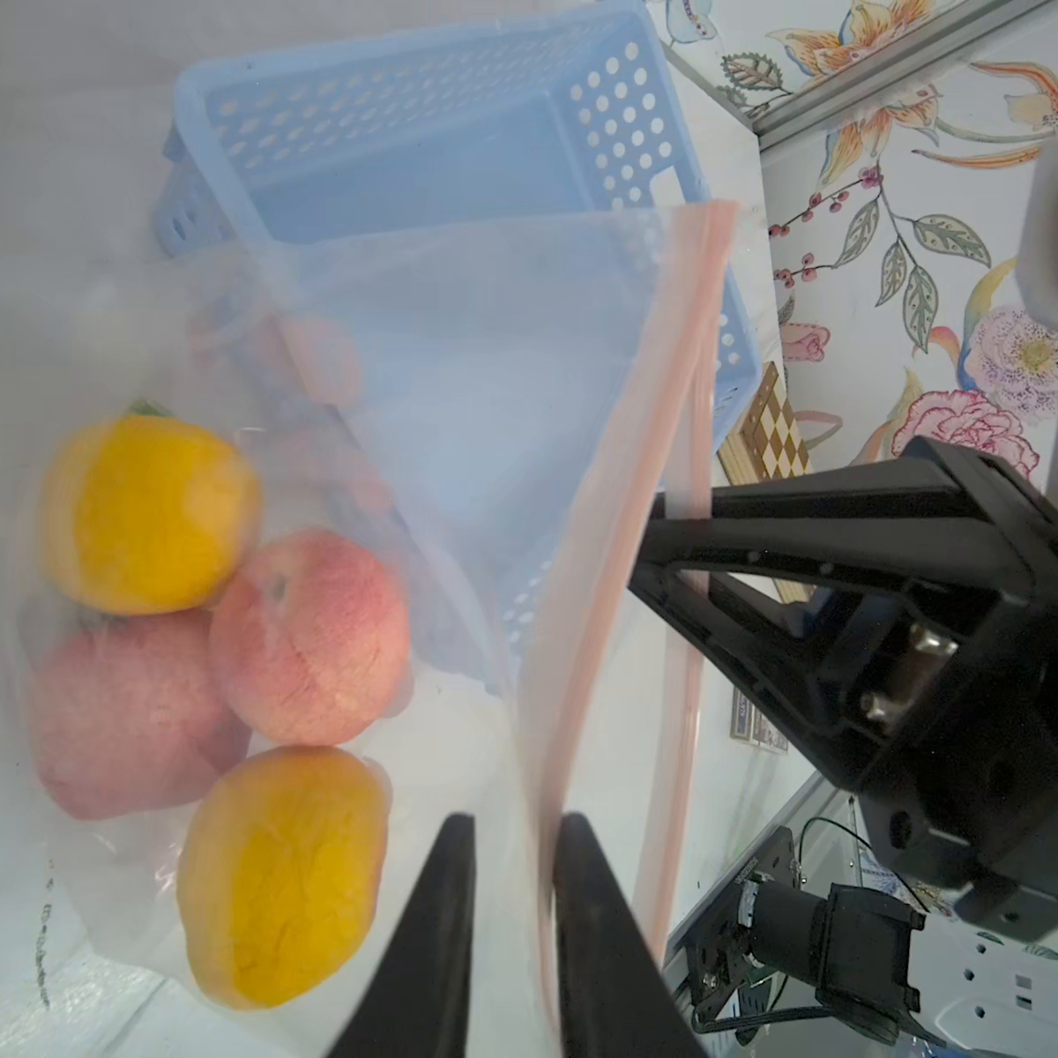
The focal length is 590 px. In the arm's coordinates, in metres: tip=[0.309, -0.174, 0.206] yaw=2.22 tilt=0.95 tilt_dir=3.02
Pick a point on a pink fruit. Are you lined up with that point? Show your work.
Pink fruit: at (309, 622)
Spot straight below the gripper: (275, 754)
Error right in the image ≈ 0.003 m
Error up in the image ≈ 0.033 m
Image right, in the arm's axes = (cos(yaw), sin(yaw)) = (cos(2.22), sin(2.22)) = (-0.605, 0.797)
Image up, in the arm's axes = (-sin(yaw), cos(yaw)) = (-0.797, -0.605)
Move = error right · image right + error up · image up = 0.003 · (-0.605, 0.797) + 0.033 · (-0.797, -0.605) = (-0.028, -0.018) m
New position = tip + move = (0.309, -0.174) + (-0.028, -0.018) = (0.281, -0.192) m
Length of the move = √((-0.028)² + (-0.018)²) = 0.033 m
Lined up (within 0.02 m)? 0.033 ≥ 0.02, so no
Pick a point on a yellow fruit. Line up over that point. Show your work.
Yellow fruit: at (150, 490)
Spot straight below the gripper: (275, 754)
Error right in the image ≈ -0.032 m
Error up in the image ≈ 0.065 m
Image right, in the arm's axes = (cos(yaw), sin(yaw)) = (cos(2.22), sin(2.22)) = (-0.605, 0.797)
Image up, in the arm's axes = (-sin(yaw), cos(yaw)) = (-0.797, -0.605)
Move = error right · image right + error up · image up = -0.032 · (-0.605, 0.797) + 0.065 · (-0.797, -0.605) = (-0.032, -0.065) m
New position = tip + move = (0.309, -0.174) + (-0.032, -0.065) = (0.277, -0.239) m
Length of the move = √((-0.032)² + (-0.065)²) = 0.072 m
Lined up before the move (within 0.02 m)? 0.072 ≥ 0.02, so no
